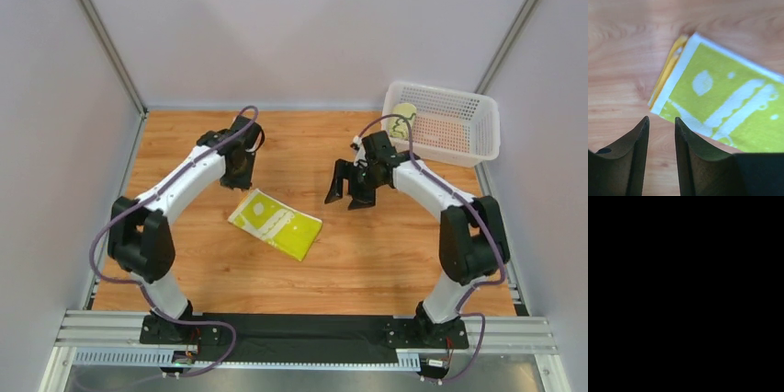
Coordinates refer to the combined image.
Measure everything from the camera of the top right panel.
How far is the towel at 725,102 from the end of the gripper fingers? Reply in plain English.
=> Measured at the fingertips, my distance to the towel at 725,102 is 13.9 centimetres.
